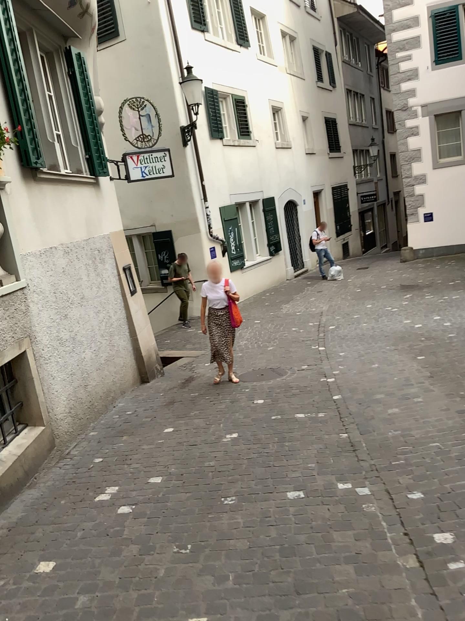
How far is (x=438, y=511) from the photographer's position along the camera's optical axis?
2.94m

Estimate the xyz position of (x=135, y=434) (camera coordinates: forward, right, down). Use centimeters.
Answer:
(499, -94, 121)

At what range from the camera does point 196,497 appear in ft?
11.4

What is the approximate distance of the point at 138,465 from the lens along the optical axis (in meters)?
4.16

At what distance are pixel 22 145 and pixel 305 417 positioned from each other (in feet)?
11.6

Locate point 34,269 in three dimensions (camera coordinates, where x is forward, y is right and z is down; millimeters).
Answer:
(4711, -1817, -358)

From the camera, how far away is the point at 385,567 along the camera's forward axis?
2.52 m

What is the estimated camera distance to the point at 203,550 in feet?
9.26

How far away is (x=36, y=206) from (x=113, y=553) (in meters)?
3.23

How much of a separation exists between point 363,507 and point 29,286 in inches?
127

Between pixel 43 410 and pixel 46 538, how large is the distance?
4.94 feet

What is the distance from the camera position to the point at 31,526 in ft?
10.9

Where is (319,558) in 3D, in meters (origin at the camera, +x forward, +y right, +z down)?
(2.65, 0.44, 1.27)

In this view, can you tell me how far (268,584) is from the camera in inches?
98.0

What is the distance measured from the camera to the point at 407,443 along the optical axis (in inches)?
155

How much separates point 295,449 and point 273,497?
847 mm

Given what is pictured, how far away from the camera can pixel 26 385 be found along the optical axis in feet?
14.4
